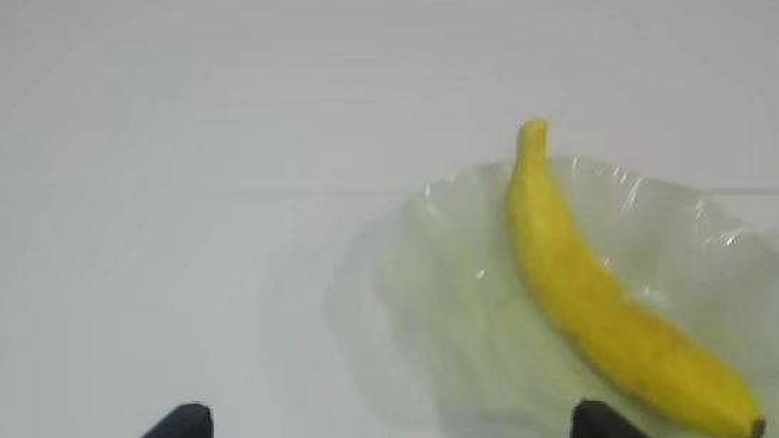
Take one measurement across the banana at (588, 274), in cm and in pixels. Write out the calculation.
Actual span ≈ 18.2 cm
Opposite edges: (512, 174), (713, 437)
Apparent span = √((713 − 512)² + (437 − 174)²) = 331 px
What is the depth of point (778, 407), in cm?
32.3
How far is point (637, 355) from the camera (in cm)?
34.9
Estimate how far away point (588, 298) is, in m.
0.38
